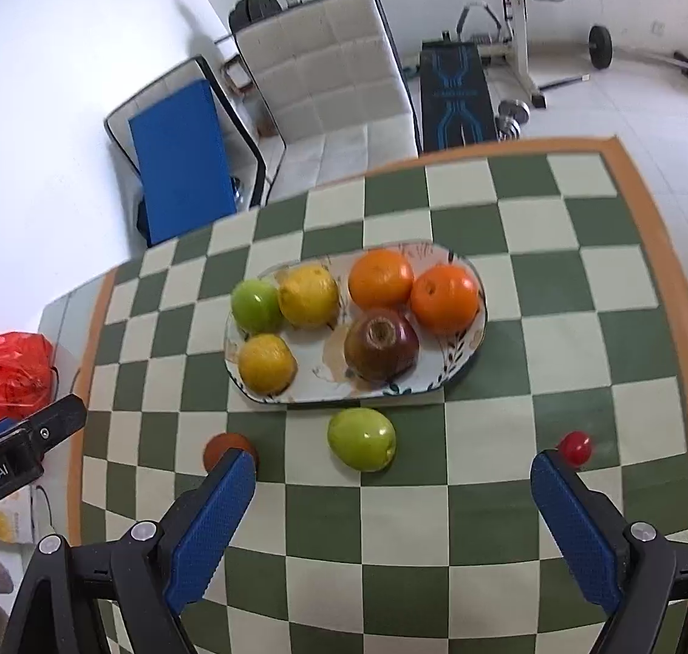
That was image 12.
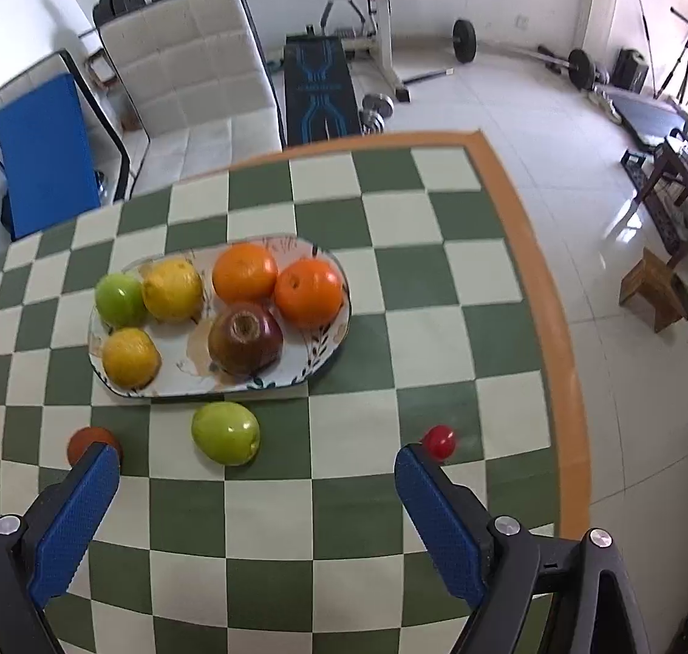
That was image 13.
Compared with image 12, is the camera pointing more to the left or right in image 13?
Right.
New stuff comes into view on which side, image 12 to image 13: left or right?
Right.
